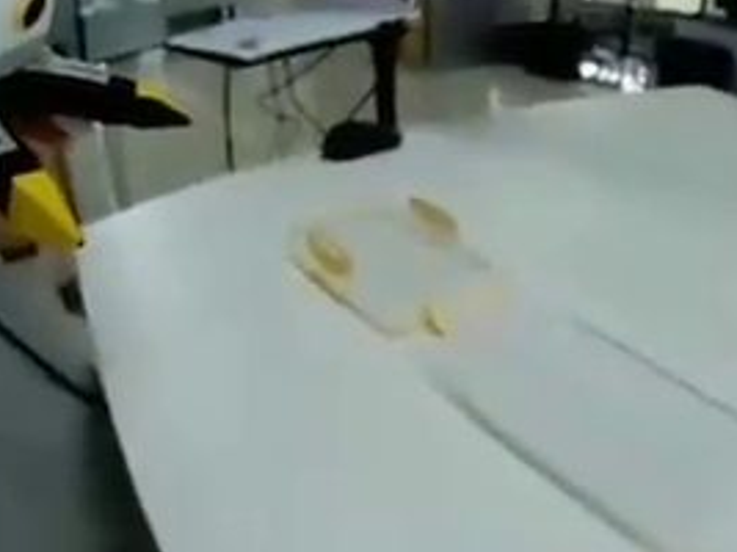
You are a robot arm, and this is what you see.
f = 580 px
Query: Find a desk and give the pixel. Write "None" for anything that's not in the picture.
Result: column 282, row 31
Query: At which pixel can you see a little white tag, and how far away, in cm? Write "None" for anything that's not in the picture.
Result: None
